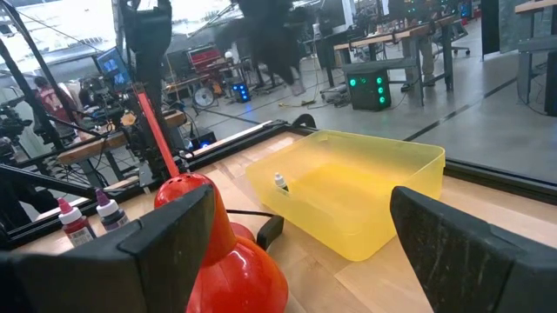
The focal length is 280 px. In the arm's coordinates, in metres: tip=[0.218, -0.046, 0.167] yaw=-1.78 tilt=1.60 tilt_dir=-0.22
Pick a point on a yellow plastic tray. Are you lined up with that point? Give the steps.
Yellow plastic tray: at (343, 169)
Spot straight below the gripper: below the picture
Gap right in the picture ~ 0.063 m
Gap up in the picture ~ 0.393 m
Picture right, in the arm's axes = (cos(yaw), sin(yaw)) = (cos(-1.78), sin(-1.78)) = (-0.208, -0.978)
Picture up, in the arm's axes = (-sin(yaw), cos(yaw)) = (0.978, -0.208)
Move = gap right * picture right + gap up * picture up = 0.063 * (-0.208, -0.978) + 0.393 * (0.978, -0.208) = (0.371, -0.143) m
New position = tip + move = (0.218, -0.046) + (0.371, -0.143) = (0.589, -0.189) m
Length of the move = sqrt(0.371**2 + (-0.143)**2) = 0.398 m
Lined up (within 0.02 m)? 0.398 >= 0.02, so no
